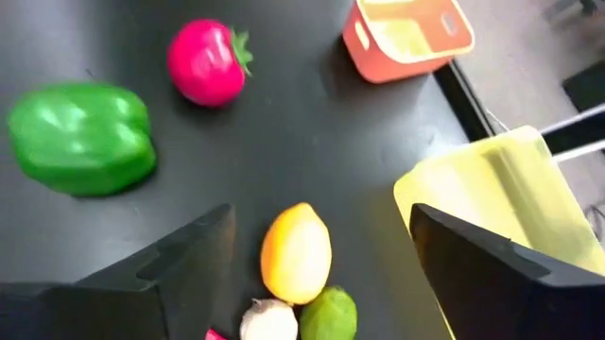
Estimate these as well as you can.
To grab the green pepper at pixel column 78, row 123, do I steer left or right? left
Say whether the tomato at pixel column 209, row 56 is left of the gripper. yep
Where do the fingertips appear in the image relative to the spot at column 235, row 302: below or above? above
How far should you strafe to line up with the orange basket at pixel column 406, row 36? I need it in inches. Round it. right: 5 in
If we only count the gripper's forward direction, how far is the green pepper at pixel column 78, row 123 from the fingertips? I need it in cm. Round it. about 10 cm
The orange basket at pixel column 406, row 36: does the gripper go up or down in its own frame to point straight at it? up
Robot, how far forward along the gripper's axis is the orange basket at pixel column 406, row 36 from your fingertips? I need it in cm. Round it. about 37 cm
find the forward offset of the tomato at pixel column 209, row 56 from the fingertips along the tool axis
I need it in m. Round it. about 0.16 m
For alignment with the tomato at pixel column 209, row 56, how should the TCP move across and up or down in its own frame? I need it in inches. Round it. left: 3 in / up: 2 in
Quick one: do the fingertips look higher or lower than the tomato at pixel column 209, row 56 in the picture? lower
